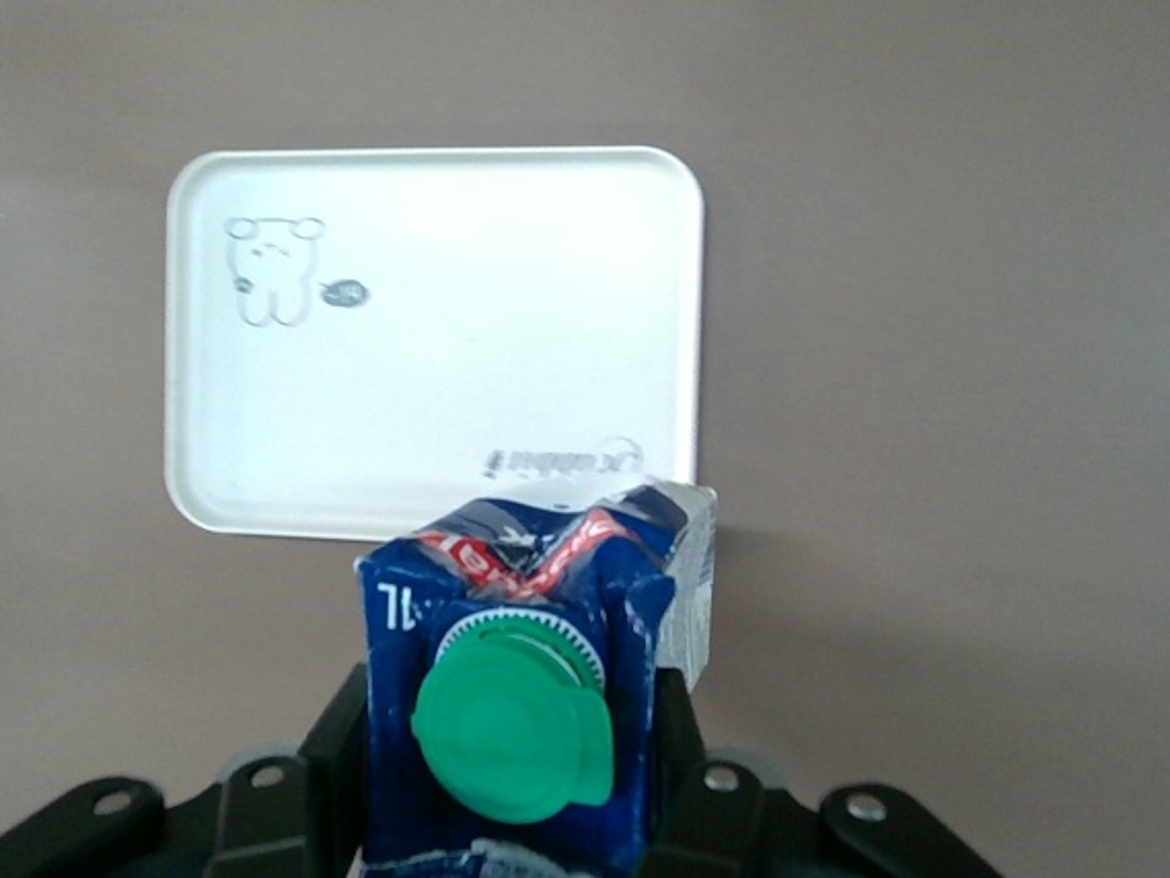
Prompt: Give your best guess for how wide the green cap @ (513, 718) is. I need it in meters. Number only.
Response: 0.030

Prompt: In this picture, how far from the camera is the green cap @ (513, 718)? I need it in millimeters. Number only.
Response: 120

